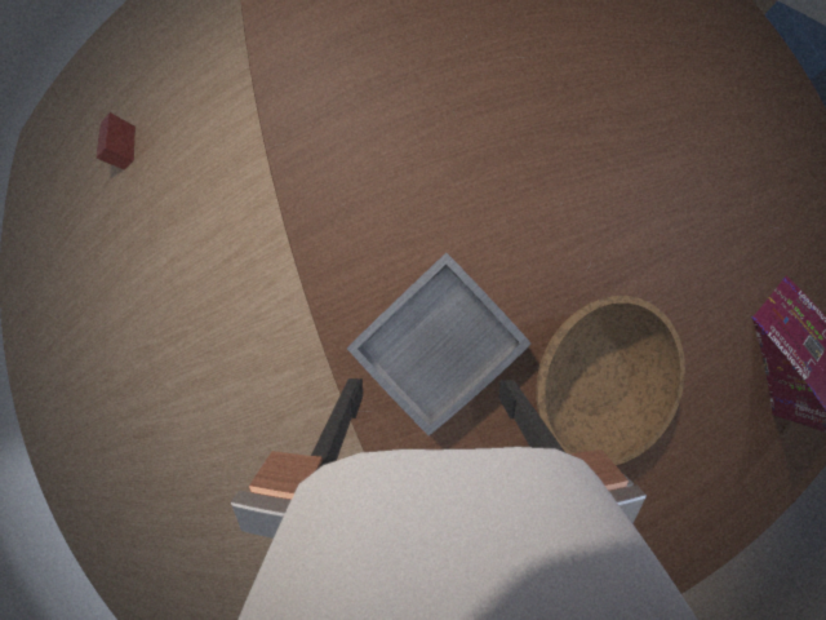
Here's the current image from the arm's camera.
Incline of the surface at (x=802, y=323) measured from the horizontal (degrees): 40°
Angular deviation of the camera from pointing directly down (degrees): 6°
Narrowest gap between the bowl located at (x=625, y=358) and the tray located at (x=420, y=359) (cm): 1 centimeter
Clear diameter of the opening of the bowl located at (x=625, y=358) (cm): 11 centimeters
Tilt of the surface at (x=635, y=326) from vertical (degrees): 42°
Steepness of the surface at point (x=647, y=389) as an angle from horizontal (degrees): 43°
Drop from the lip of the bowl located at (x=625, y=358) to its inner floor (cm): 3 centimeters
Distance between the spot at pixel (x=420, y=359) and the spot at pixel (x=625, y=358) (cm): 15 centimeters
